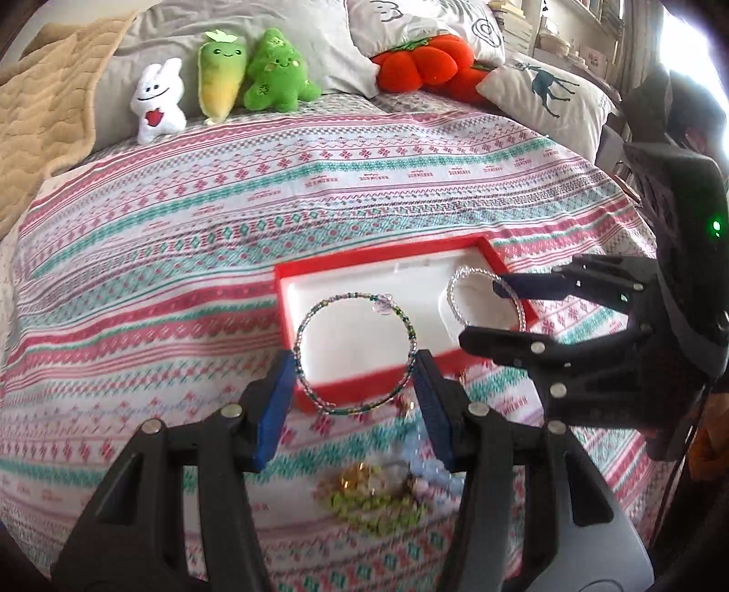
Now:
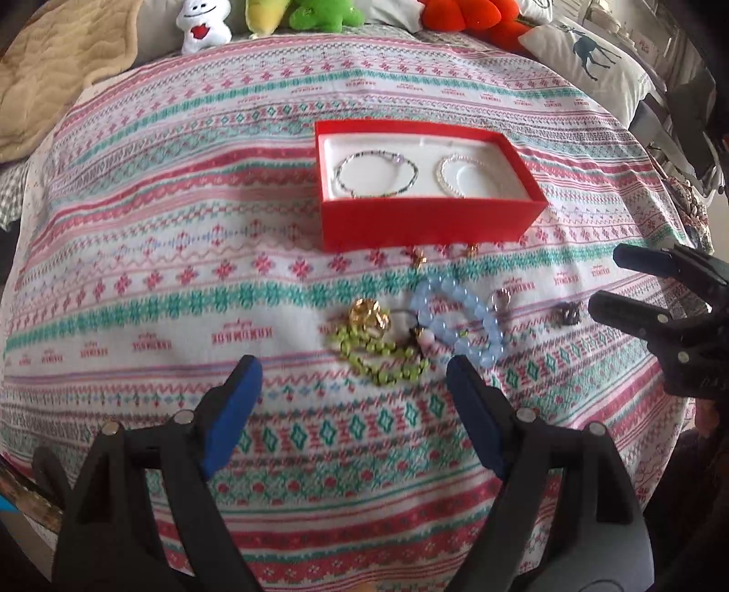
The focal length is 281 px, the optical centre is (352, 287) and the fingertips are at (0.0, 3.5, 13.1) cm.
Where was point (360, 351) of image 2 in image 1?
[356, 509]
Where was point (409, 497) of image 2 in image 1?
out of view
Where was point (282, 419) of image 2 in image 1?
[293, 574]
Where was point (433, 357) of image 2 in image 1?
[429, 501]
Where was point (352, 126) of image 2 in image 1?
[315, 263]
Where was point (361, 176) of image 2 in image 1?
[331, 330]
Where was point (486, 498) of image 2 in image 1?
out of view
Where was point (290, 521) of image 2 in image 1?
out of view
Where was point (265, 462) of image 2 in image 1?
out of view
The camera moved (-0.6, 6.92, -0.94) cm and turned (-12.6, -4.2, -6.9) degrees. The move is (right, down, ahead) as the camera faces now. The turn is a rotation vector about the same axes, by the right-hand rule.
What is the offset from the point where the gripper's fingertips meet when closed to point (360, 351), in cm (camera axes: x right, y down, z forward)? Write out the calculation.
Match in image 1: (356, 509)
Lens distortion: too large to triangulate
Depth ~ 17.6 cm
Right of the camera = (x - centre x) * depth / focal length = (360 - 352) * 17.6 / 281 = 0.5 cm
Down from the camera = (y - centre y) * depth / focal length = (351 - 287) * 17.6 / 281 = 4.0 cm
From the fingertips = (right, down, depth) - fingertips = (0.5, 4.0, 17.6) - (0.0, 3.5, 13.1) = (0.5, 0.5, 4.5) cm
Between the fingers? no
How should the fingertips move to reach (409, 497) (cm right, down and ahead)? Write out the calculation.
Match in image 1: out of view, so can't triangulate
Depth ~ 13.0 cm
Right of the camera ~ 3.4 cm
Down from the camera ~ 12.6 cm
From the fingertips = (right, down, depth) - fingertips = (3.4, 12.6, 13.0) - (0.0, 3.5, 13.1) = (3.4, 9.1, -0.1) cm
Between the fingers? no
